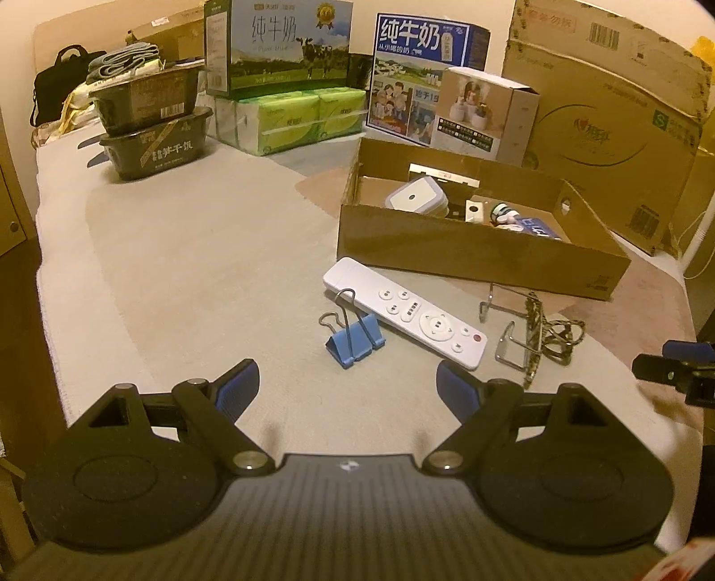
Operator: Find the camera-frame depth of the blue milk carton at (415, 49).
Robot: 53.0 cm.
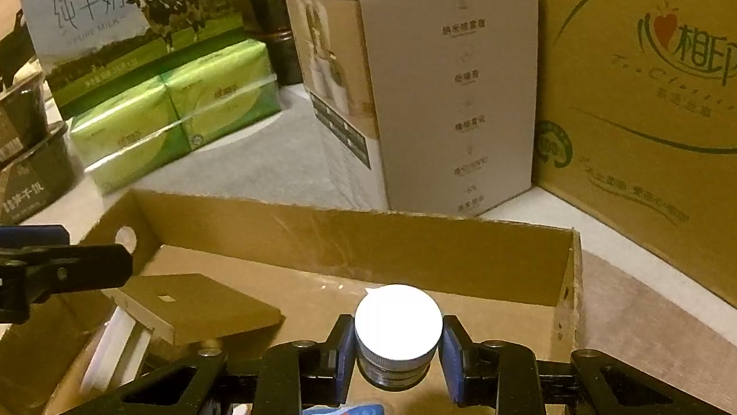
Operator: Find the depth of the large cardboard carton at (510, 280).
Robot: 24.5 cm.
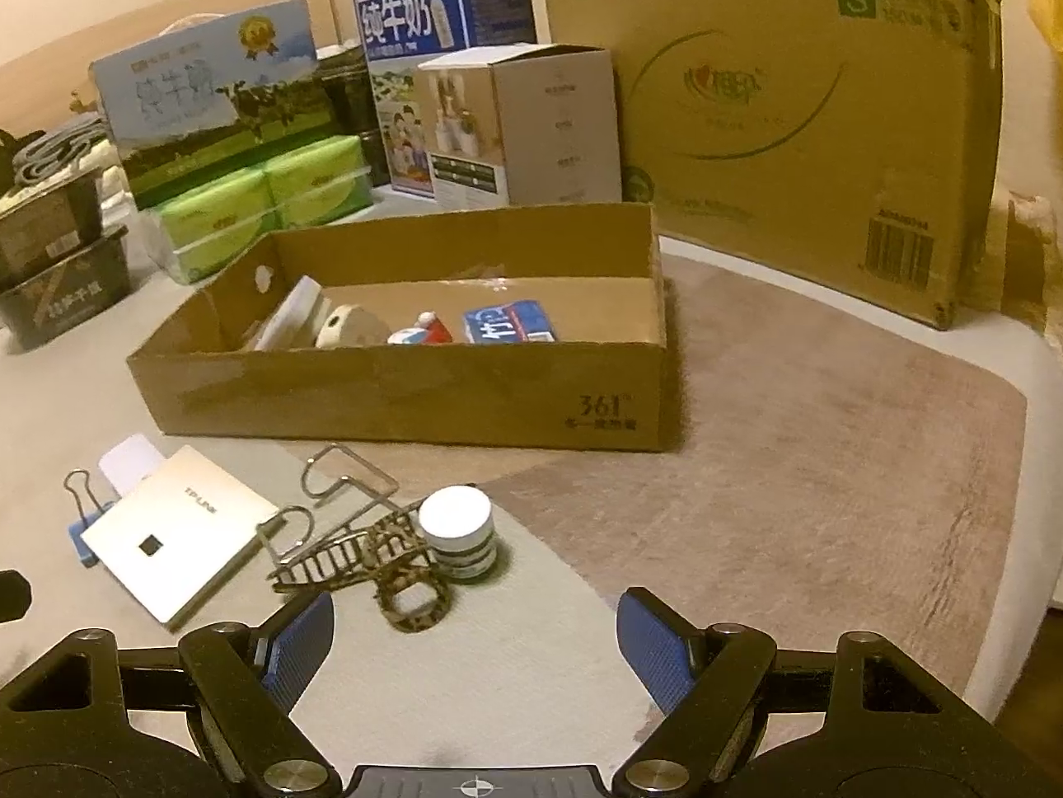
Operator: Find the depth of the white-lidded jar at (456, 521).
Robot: 25.8 cm.
